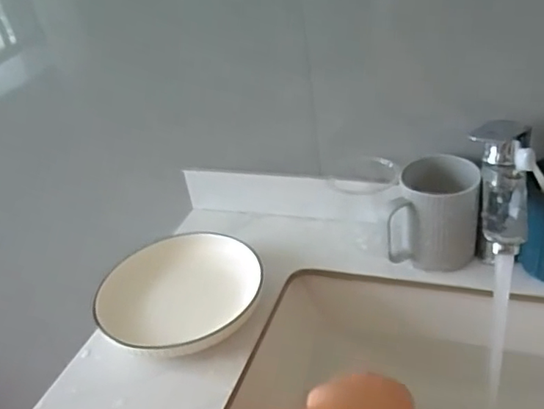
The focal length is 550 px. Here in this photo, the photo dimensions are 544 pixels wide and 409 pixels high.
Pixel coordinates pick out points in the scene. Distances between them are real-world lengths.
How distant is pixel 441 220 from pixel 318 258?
6.18 inches

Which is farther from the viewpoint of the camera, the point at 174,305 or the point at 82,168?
the point at 82,168

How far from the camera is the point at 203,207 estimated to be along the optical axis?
759 mm

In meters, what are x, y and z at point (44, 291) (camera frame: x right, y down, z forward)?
(-0.851, 0.326, 2.126)

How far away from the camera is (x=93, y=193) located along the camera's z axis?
2472 mm

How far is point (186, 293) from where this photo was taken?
597 millimetres

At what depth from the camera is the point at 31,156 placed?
222.5 cm

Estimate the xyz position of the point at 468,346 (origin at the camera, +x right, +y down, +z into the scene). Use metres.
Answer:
(0.220, 0.159, 0.610)

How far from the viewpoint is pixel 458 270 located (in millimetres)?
597

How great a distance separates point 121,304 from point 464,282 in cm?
37.0

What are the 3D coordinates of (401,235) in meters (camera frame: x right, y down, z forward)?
(0.145, 0.035, 0.616)

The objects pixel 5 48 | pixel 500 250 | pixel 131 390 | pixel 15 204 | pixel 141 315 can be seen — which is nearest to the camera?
pixel 500 250

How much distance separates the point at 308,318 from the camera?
636 millimetres

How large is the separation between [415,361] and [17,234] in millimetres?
1884

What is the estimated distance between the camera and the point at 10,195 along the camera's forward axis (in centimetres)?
211.0

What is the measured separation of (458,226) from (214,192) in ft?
1.091

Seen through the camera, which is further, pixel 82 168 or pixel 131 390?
pixel 82 168

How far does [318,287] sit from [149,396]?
8.65 inches

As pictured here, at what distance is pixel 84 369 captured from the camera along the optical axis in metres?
0.556

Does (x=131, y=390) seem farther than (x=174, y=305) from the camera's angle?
No

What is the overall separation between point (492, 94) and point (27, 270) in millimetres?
1906

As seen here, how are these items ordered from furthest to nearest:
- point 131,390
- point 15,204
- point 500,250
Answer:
point 15,204
point 131,390
point 500,250

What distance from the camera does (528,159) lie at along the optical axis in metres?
0.476
